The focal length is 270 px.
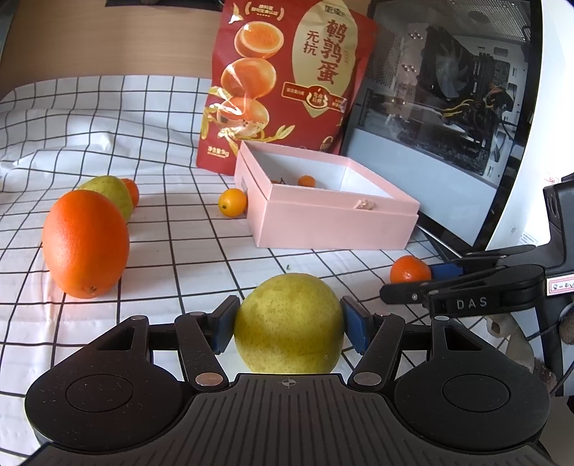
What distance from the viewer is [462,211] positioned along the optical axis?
30.2 centimetres

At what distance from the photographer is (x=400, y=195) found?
34.3 centimetres

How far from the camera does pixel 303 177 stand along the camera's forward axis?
0.438m

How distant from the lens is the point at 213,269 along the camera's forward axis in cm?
22.5

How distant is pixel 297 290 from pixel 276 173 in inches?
13.32

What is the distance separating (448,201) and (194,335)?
14.19 inches

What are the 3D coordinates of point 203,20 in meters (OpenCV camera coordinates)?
(-0.153, -0.393, 0.350)

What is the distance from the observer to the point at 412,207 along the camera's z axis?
30.7 centimetres

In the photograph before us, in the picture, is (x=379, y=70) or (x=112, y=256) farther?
(x=379, y=70)

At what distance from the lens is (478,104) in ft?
1.036

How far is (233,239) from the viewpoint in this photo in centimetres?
27.2

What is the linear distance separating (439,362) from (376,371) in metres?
0.019

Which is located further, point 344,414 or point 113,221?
point 113,221

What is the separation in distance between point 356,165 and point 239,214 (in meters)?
0.235

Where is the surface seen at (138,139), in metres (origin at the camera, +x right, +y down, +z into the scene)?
(-0.246, -0.161, 0.372)

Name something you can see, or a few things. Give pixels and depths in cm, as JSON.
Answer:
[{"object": "pink box", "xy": [334, 222], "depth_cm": 27.8}]

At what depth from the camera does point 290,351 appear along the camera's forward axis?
0.108 meters

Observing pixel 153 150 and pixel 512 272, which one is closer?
pixel 512 272
